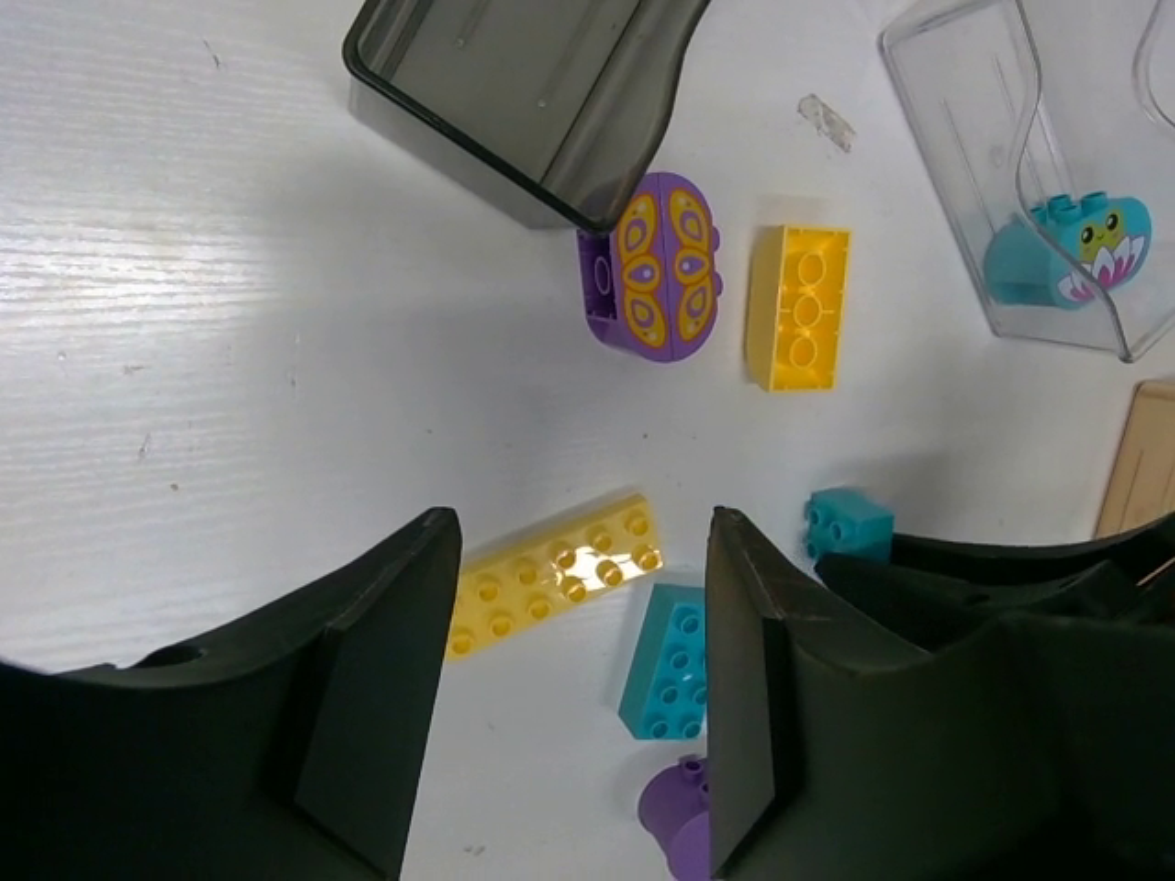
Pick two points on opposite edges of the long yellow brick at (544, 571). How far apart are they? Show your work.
Physical size ≈ 3.5 cm
Opposite edges: (525, 529), (562, 611)
Apparent size = √((562 − 525)² + (611 − 529)²) = 90 px
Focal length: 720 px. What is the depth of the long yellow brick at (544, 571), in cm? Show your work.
Depth = focal length × physical size / apparent size = 720 × 3.5 / 90 = 28.0 cm
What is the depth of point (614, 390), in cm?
28.1
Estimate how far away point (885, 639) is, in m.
0.08
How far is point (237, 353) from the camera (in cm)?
23.0
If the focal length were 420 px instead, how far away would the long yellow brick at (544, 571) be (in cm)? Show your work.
Depth = focal length × physical size / apparent size = 420 × 3.5 / 90 = 16.3 cm
